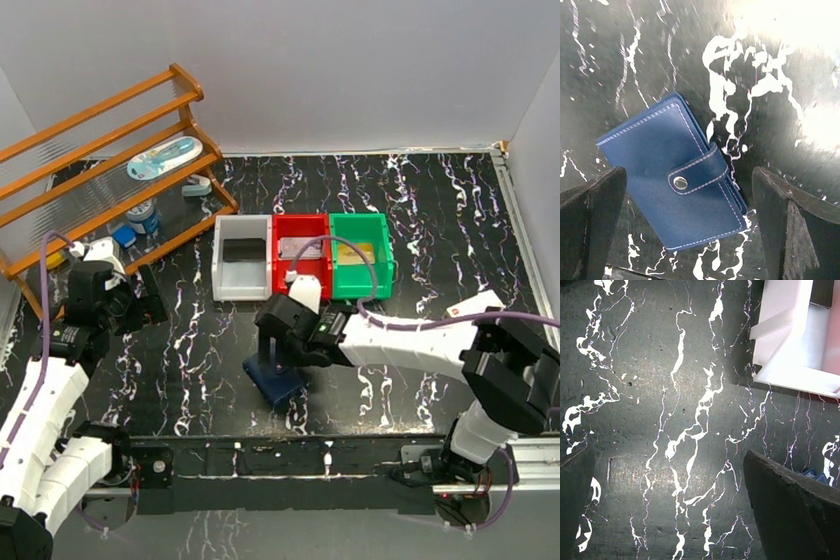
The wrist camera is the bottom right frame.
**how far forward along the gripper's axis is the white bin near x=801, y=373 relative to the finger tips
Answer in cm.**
That'd be 12.3 centimeters.

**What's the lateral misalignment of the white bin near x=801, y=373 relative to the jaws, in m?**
Just about 0.138 meters to the right.

